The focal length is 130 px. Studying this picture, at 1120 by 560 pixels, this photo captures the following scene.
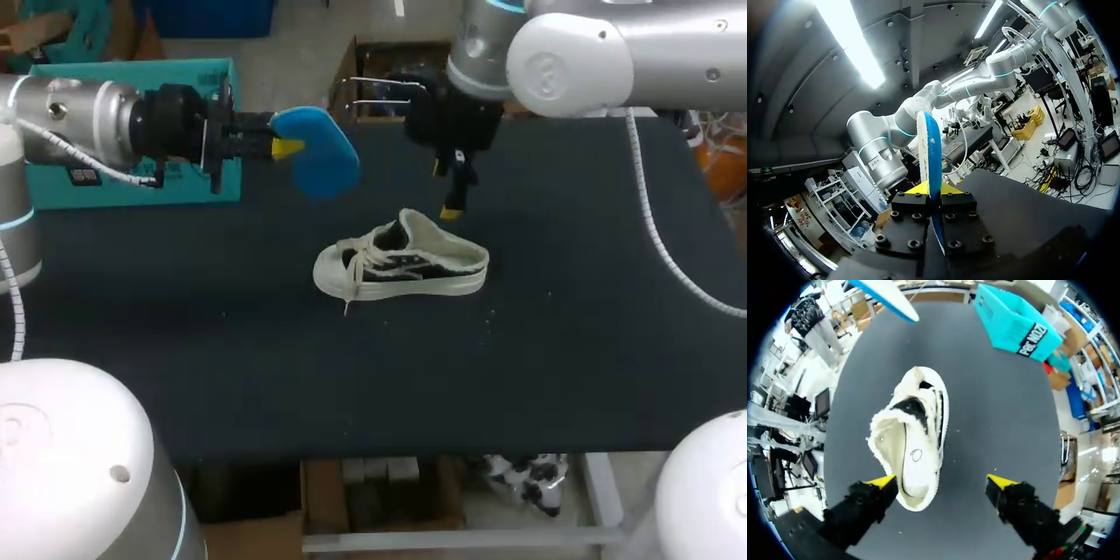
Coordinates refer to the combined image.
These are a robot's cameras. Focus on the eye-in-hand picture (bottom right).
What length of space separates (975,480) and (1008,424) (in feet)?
0.46

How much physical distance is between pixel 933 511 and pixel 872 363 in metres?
0.40

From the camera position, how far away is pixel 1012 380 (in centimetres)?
27.3

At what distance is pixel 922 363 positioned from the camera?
0.29m

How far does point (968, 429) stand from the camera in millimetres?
244

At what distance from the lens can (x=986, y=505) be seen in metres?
0.20

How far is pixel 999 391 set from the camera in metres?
0.26

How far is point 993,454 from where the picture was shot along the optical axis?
22.8 centimetres

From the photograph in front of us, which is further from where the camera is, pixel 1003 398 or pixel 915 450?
pixel 1003 398

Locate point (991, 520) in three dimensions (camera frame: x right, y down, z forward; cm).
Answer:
(12.5, 22.4, 18.9)

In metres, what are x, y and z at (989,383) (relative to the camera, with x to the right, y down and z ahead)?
(0.132, -0.089, 0.270)

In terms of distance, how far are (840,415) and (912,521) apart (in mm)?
310

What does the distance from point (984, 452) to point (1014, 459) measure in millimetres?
78

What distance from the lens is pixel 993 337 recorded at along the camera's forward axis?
285 millimetres

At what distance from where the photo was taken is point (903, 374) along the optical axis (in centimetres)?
28.3

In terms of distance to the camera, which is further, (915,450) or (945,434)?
(945,434)

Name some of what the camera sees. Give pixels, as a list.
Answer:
- teal shoebox (1014, 323)
